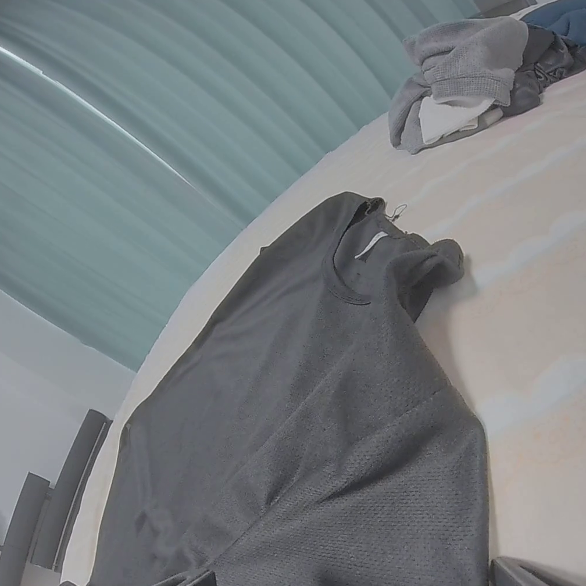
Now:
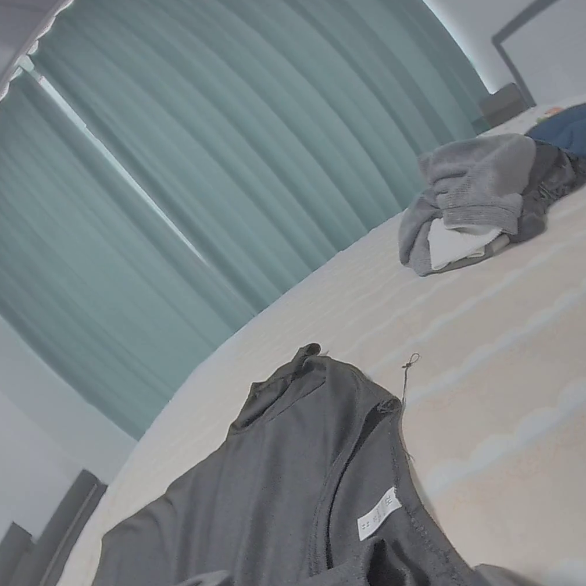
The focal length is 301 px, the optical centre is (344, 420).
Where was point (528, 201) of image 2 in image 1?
[521, 77]
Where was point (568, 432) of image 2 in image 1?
[559, 251]
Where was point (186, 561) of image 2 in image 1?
[190, 445]
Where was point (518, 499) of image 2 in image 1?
[511, 310]
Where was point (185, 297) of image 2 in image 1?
[170, 220]
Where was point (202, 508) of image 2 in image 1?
[203, 395]
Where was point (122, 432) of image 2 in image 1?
[122, 367]
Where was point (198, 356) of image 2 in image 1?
[190, 279]
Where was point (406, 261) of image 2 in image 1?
[397, 143]
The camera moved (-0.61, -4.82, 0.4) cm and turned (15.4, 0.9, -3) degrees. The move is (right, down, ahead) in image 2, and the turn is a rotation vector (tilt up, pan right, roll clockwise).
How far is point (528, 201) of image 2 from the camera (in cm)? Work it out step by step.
In image 1: (521, 77)
Lens distortion: too large to triangulate
Depth by eye: about 27.0 cm
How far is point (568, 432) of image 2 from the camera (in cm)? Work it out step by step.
In image 1: (559, 251)
Lens distortion: too large to triangulate
Depth by eye: about 12.9 cm
